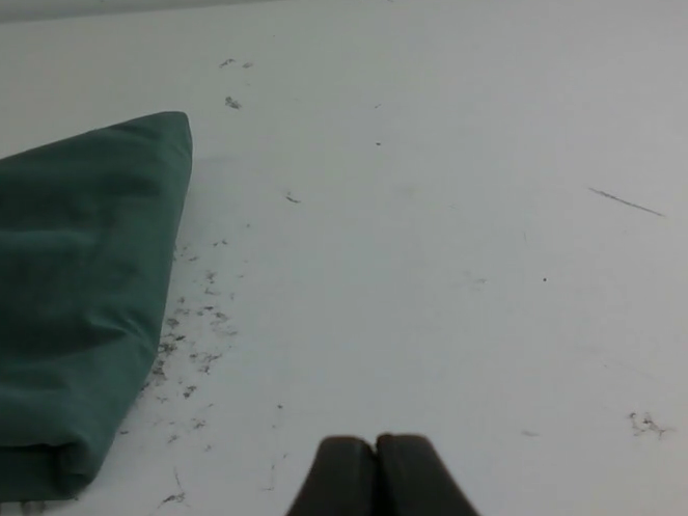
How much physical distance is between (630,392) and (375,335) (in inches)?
3.93

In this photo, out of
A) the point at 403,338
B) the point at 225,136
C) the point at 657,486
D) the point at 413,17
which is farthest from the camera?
the point at 413,17

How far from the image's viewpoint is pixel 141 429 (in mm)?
343

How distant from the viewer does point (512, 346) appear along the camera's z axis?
371 mm

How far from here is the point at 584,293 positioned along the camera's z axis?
39.8cm

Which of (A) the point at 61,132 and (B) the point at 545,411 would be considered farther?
(A) the point at 61,132

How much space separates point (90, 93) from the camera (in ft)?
2.001

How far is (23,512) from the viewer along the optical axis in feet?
1.030

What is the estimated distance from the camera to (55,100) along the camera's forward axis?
0.605 metres

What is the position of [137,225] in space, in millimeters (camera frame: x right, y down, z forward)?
(-89, -14, 407)

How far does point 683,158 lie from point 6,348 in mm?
340

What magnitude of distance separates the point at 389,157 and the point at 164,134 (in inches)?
4.84

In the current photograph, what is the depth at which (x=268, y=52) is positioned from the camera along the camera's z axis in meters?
0.647

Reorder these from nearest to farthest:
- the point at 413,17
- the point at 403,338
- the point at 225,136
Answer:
the point at 403,338 → the point at 225,136 → the point at 413,17

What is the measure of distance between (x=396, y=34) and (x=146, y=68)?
0.570 feet

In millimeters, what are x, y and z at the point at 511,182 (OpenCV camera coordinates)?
(85, -39, 479)

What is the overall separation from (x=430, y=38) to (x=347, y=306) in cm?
30.8

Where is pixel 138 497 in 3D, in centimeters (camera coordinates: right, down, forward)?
(-6.9, 8.0, 31.6)

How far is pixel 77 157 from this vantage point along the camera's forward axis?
438mm

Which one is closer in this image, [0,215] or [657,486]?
[657,486]

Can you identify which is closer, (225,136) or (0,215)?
(0,215)

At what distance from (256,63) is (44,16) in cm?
22.6

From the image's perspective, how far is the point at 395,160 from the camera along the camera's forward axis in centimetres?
50.5
